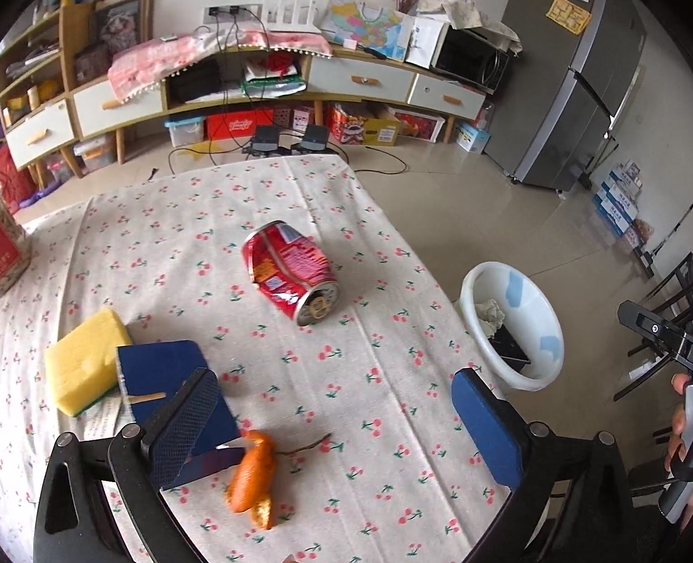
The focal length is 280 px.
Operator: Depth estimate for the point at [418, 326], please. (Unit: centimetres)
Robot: 26.0
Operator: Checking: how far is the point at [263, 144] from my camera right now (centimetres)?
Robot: 80.7
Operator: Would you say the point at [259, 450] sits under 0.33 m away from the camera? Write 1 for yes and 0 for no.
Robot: 1
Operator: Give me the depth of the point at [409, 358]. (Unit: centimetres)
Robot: 23.4
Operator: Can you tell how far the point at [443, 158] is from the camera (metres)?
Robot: 1.306
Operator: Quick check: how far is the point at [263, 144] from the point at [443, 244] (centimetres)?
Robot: 67.1
